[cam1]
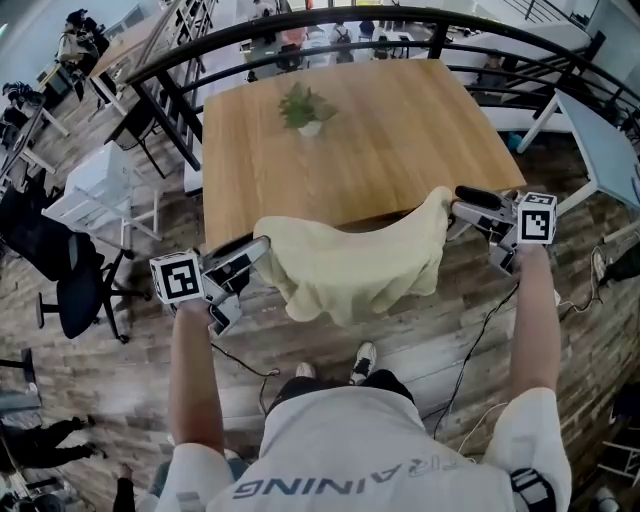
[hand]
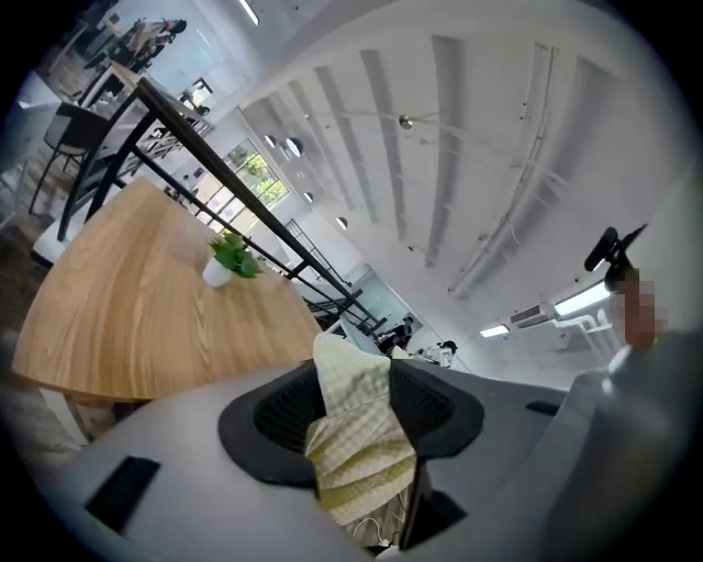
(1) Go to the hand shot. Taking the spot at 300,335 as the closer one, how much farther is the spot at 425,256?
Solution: 4202 millimetres
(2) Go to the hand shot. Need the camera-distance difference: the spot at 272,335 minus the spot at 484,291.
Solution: -2934 millimetres
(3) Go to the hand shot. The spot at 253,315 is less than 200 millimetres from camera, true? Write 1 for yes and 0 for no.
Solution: 0
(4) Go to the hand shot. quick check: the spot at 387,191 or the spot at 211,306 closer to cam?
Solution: the spot at 211,306
